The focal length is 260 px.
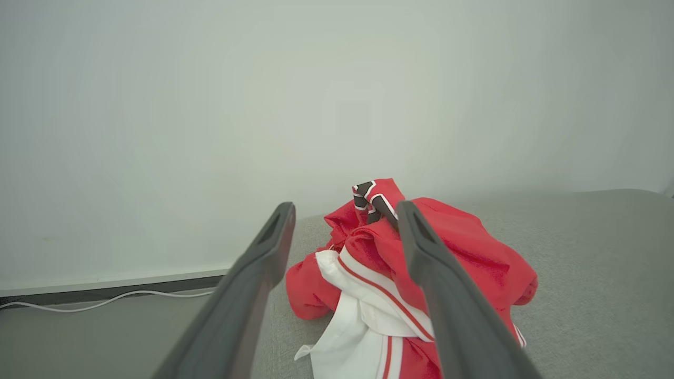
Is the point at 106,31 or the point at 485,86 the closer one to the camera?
the point at 106,31

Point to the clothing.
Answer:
(484, 258)

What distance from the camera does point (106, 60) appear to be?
1.279 ft

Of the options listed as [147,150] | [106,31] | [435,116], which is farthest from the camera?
[435,116]

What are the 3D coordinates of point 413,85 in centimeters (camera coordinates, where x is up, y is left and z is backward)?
(19.9, -15.1, -50.5)

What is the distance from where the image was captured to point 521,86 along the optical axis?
54.5 centimetres

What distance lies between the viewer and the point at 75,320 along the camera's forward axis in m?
0.516

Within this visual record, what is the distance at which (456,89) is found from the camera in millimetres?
522

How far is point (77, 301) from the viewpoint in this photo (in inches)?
21.62

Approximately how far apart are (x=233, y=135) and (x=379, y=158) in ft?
1.025

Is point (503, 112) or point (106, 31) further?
point (503, 112)

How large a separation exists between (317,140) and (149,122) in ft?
1.006

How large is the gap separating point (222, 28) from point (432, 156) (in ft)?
1.597

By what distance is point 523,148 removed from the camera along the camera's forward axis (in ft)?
2.120

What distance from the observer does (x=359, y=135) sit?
548mm

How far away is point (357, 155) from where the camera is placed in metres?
0.575

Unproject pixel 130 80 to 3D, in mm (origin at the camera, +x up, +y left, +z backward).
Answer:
(174, 336, -412)

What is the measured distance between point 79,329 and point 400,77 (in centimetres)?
82.0

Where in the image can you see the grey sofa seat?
[595,274]
